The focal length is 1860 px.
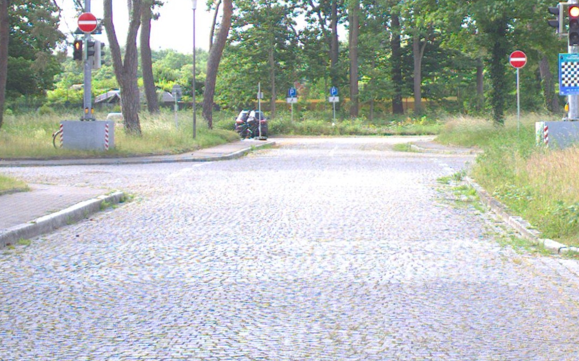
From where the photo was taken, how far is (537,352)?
37.9ft

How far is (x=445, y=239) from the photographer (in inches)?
825

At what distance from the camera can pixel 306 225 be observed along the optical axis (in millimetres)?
23036

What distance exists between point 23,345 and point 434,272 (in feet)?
18.0

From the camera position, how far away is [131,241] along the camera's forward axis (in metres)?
21.2

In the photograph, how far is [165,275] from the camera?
53.5 ft

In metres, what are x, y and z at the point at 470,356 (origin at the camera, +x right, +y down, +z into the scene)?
(1.10, 1.07, 11.34)

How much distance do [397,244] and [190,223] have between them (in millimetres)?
5060

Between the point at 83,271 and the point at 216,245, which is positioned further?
the point at 216,245

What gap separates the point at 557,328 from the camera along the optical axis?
42.1 ft

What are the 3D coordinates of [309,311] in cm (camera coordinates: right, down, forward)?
(15, 95, 1351)

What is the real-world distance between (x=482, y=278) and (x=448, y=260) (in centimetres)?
190

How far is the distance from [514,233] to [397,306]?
9.23m

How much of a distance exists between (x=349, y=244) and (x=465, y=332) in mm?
7144

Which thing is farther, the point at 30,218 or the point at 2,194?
the point at 2,194

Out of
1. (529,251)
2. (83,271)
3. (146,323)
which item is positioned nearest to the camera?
(146,323)

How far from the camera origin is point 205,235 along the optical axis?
2177 cm

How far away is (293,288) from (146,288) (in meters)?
1.23

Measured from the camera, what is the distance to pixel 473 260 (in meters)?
17.9

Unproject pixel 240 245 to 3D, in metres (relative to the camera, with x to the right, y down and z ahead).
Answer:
(-0.52, 0.68, 19.80)

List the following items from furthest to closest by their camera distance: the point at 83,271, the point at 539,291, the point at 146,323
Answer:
the point at 83,271 > the point at 539,291 > the point at 146,323

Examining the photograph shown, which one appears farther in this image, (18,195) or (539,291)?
(18,195)

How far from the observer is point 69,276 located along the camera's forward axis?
16.7 metres
